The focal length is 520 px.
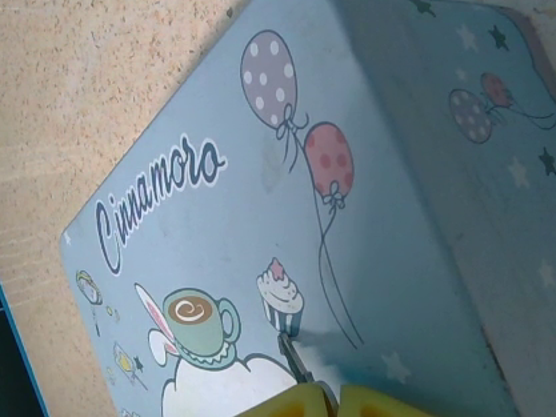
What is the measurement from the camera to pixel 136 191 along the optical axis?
144 millimetres

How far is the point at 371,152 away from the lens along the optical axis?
80mm

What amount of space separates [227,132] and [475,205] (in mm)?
51

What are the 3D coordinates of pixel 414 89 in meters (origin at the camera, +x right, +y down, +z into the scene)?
(0.022, -0.019, 0.084)

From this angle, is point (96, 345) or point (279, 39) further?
point (96, 345)

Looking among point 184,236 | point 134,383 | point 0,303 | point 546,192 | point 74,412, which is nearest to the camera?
point 546,192

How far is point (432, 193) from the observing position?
0.250 feet

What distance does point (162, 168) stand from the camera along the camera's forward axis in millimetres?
130

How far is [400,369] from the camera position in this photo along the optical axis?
84 mm

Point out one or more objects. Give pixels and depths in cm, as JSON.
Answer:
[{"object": "key", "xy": [295, 356], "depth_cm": 10.4}, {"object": "pale blue cartoon tin", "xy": [340, 200], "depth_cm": 8.7}]

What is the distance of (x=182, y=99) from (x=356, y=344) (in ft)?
0.213

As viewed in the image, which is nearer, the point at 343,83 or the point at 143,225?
the point at 343,83

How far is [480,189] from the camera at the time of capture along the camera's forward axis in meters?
0.085

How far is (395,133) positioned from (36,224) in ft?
1.615

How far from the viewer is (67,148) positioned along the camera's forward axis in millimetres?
400

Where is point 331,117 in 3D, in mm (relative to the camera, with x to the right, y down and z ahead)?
(9, -15, 85)

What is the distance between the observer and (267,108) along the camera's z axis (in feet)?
0.314

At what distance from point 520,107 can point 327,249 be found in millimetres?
54
